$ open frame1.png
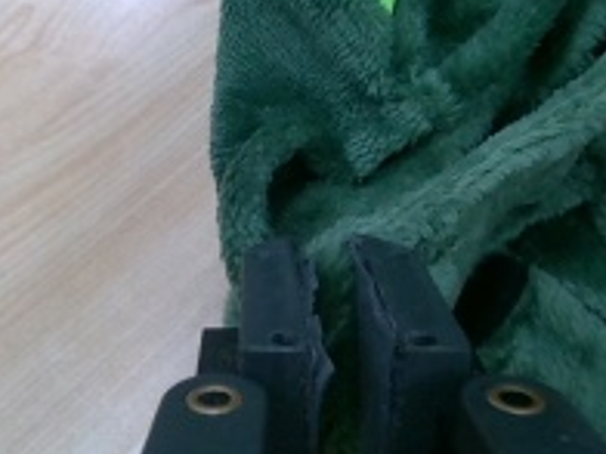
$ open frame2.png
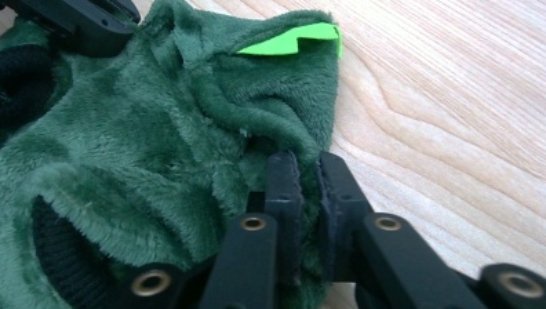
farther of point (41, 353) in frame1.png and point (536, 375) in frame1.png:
point (41, 353) in frame1.png
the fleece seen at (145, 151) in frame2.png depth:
9 cm
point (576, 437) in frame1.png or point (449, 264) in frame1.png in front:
point (576, 437) in frame1.png
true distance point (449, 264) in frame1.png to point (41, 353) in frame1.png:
14 cm
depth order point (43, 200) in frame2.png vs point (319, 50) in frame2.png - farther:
point (319, 50) in frame2.png
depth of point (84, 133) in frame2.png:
9 cm
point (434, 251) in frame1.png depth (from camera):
10 cm
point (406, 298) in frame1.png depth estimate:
8 cm
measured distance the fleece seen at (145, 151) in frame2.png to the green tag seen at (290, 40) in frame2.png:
6 cm
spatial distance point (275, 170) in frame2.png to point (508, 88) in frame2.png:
11 cm
